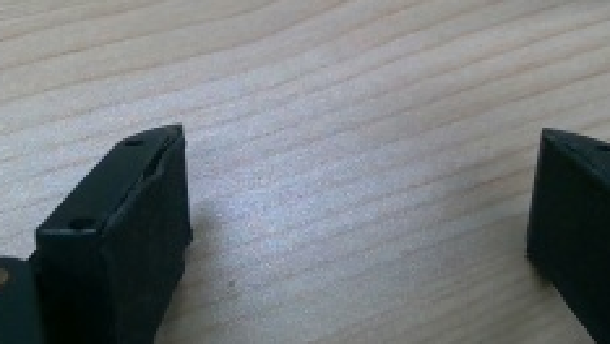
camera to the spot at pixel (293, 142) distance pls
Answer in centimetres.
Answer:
11.8 centimetres
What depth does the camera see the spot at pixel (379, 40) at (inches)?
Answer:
5.1 inches
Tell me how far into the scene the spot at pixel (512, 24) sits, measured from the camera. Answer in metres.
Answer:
0.132 metres
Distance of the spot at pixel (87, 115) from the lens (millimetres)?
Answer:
121 millimetres
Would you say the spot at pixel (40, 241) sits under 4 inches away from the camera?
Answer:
yes
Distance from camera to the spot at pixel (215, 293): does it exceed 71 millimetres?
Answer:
yes
